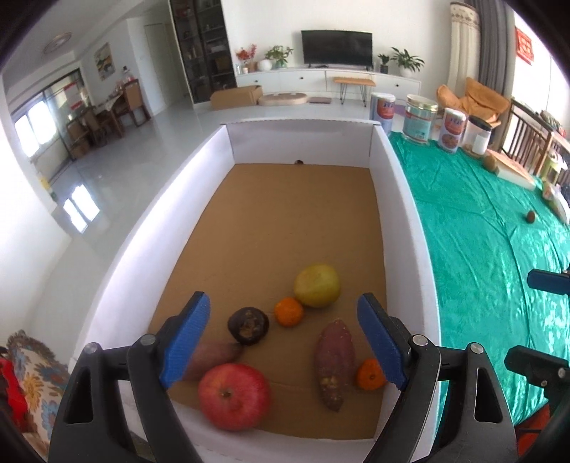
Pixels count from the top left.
The z-distance from the camera to the box at pixel x=402, y=199 is 8.1 inches.
Judging by eye, the spot at pixel x=239, y=298 is 9.9 inches from the camera.
The camera sees the spot at pixel x=139, y=82 at a depth of 97.9 inches.
The spot at pixel x=339, y=299 lies at roughly 9.4 inches from the camera.
Measured from the camera, the farther of the spot at pixel x=263, y=213 and the spot at pixel x=376, y=280 is the spot at pixel x=263, y=213.
The distance of the spot at pixel x=263, y=213 from the box at pixel x=402, y=199 is about 8.1 inches.
